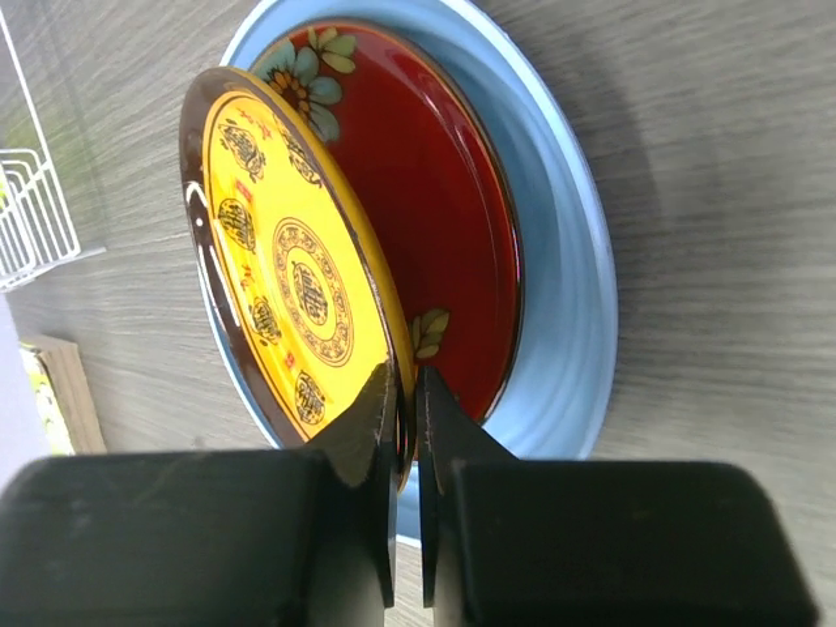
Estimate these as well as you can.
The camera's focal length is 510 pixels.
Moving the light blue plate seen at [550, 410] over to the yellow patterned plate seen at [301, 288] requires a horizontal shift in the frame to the left.
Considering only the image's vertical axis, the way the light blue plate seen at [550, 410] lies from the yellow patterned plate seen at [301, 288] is down.
